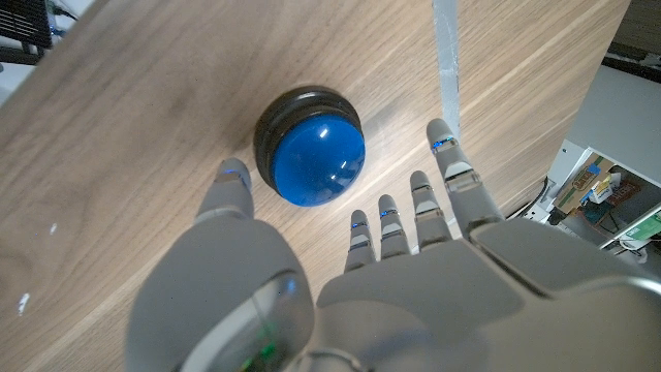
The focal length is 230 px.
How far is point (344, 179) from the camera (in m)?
0.18
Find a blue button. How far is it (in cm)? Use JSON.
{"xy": [320, 153], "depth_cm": 16.0}
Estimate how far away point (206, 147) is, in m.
0.16
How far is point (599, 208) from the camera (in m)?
1.65
